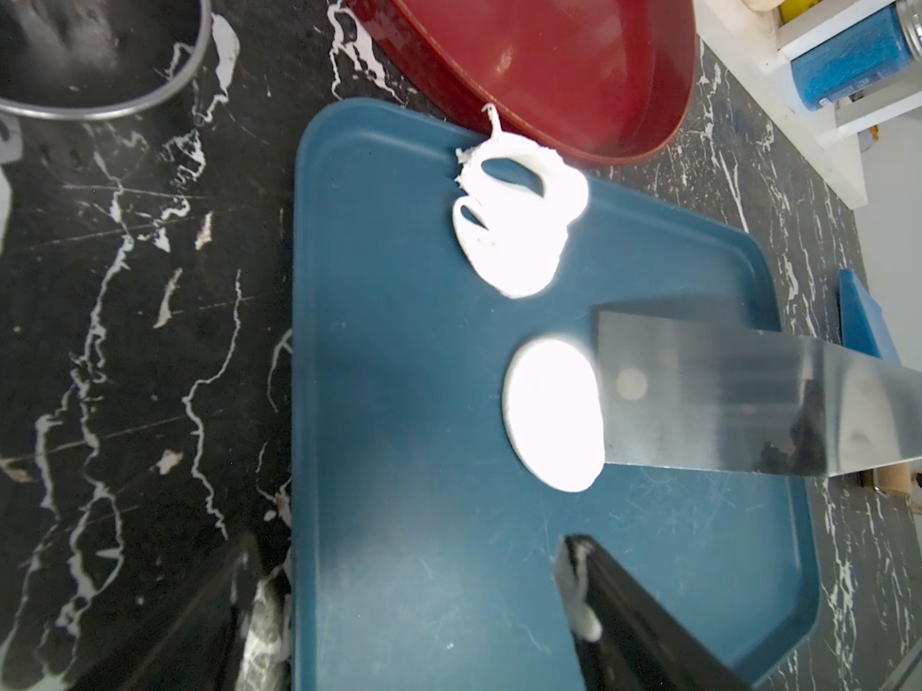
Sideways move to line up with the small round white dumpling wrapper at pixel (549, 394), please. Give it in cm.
6.4 cm to the right
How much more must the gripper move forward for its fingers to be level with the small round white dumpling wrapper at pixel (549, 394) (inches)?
3.5 in
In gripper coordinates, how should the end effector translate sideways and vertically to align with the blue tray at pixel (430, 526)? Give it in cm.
0.7 cm to the right / 4.0 cm down
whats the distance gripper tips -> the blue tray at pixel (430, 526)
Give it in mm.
56 mm
